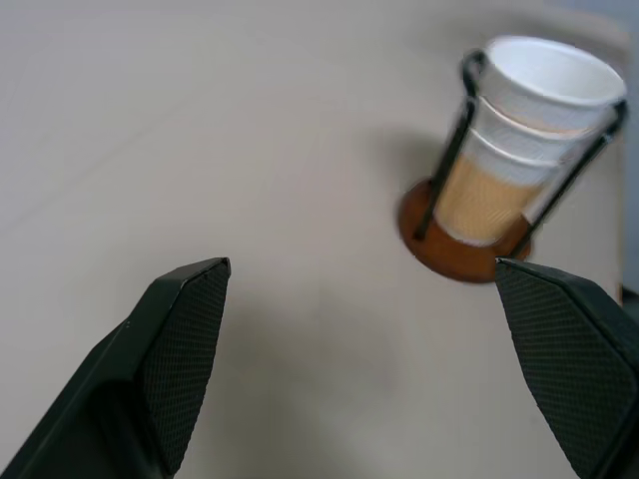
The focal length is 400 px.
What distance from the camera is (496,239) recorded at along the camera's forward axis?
296 mm

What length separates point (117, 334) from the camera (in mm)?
65

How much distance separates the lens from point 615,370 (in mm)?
61

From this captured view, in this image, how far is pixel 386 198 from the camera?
330 millimetres

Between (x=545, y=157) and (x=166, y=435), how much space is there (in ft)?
0.808

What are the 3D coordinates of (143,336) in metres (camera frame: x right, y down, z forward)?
(-0.029, 0.015, 0.063)

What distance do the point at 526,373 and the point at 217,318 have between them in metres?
0.072

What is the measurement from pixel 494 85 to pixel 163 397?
23.2cm

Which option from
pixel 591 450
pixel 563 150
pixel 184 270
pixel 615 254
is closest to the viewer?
pixel 591 450

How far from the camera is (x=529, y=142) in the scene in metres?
0.226

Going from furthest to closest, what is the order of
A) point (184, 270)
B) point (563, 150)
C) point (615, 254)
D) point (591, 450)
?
point (615, 254) > point (563, 150) > point (184, 270) > point (591, 450)

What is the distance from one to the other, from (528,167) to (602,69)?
0.068 meters

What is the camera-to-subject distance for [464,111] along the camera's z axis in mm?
232

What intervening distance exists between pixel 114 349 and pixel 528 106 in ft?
0.752

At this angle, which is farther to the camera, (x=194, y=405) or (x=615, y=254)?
(x=615, y=254)

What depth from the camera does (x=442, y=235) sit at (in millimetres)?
303

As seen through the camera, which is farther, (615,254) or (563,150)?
(615,254)

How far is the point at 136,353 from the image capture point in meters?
0.060

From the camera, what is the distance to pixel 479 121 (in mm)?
239

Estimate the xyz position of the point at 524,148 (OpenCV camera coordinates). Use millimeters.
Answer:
(121, -55, 230)

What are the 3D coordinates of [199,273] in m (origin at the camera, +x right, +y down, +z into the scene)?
(-0.026, 0.007, 0.084)

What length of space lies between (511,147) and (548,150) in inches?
0.80
